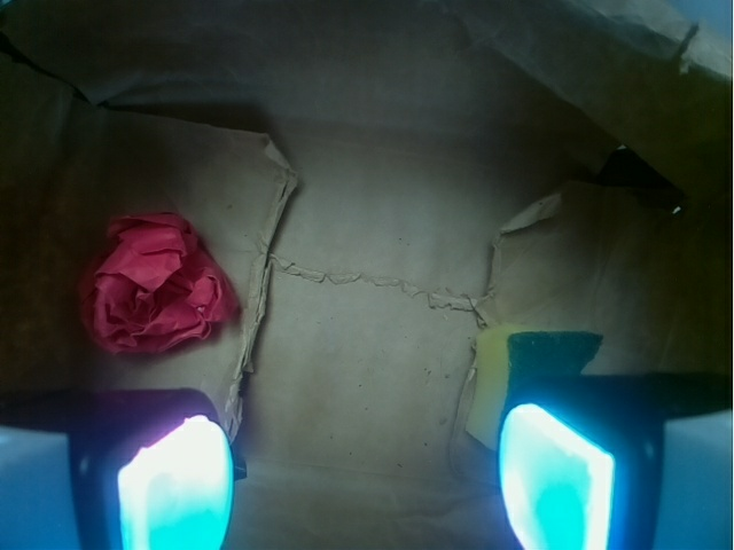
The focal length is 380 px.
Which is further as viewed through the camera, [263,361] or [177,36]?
[263,361]

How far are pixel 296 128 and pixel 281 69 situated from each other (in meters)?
0.032

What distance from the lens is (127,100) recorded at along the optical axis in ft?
0.593

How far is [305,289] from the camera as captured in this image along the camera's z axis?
18.9 cm

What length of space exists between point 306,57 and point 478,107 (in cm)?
8.0

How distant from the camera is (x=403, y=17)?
0.130m

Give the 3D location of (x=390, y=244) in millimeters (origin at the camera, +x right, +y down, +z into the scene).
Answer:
(21, -18, 192)

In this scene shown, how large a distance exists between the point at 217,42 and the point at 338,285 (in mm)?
118

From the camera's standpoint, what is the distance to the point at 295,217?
0.190m

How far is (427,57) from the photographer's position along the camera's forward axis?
0.148 metres

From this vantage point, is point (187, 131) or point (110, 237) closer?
point (110, 237)

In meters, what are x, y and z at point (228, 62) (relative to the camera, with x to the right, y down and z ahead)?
(-0.052, -0.095, 0.161)

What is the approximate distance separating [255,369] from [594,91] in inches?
7.02

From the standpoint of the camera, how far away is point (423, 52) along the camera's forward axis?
145mm

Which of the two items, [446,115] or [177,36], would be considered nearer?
[177,36]

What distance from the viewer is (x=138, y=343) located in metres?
0.159

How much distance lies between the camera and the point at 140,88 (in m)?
0.175

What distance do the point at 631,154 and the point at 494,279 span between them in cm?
8.6

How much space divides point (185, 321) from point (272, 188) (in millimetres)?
75

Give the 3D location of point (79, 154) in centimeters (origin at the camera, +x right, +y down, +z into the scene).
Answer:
(-13.4, -6.3, 18.0)

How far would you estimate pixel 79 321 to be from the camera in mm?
184
